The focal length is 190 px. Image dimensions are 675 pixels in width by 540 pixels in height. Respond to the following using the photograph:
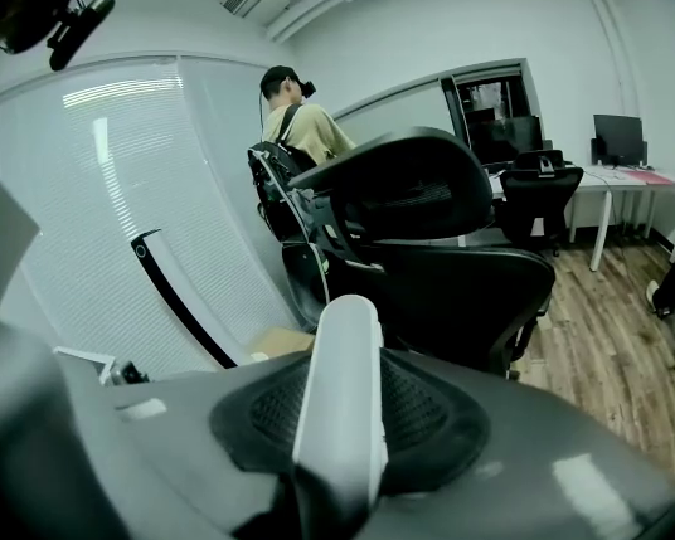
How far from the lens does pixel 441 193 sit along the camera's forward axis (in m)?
0.20

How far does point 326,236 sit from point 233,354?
33.24 inches

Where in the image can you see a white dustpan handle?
[340,398]

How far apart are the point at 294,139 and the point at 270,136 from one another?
4.66 inches

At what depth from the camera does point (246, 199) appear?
1198 millimetres

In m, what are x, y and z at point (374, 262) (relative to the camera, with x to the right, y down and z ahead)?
(0.057, -0.011, 0.287)

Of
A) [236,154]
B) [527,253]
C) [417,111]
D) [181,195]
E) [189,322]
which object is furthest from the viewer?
[417,111]

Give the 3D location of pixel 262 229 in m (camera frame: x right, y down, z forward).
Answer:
(-0.543, -0.285, 1.314)

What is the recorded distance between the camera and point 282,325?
1.43m

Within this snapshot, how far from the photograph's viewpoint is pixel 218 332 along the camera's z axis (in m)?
0.77

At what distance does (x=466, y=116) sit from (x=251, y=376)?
7.617 feet

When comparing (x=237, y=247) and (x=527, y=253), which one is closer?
(x=527, y=253)

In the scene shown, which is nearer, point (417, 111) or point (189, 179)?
point (189, 179)

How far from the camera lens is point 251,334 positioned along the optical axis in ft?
3.98

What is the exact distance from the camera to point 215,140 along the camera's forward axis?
3.192 feet

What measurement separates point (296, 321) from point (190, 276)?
87.2 centimetres

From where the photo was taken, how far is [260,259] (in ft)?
4.23

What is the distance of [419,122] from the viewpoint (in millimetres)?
1495
